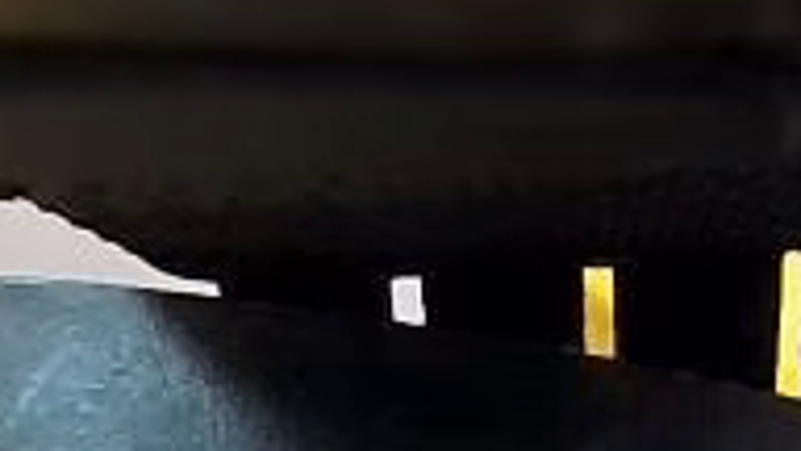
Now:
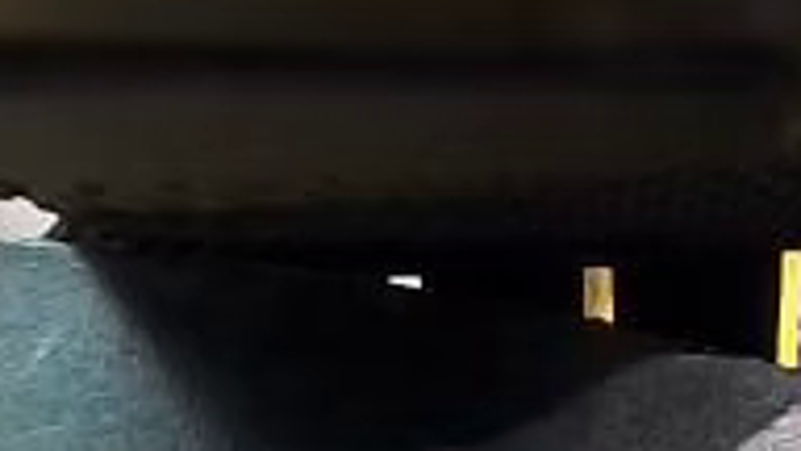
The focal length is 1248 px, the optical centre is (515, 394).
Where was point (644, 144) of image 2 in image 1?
on the gripper
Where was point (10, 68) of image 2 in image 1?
on the gripper
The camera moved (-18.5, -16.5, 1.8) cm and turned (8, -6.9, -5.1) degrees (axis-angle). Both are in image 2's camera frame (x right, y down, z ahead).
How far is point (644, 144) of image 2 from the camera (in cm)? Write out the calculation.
In image 1: it moves with the camera, so can't triangulate
Depth ~ 6.2 cm
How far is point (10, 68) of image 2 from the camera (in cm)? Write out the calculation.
In image 1: it moves with the camera, so can't triangulate
Depth ~ 6.1 cm
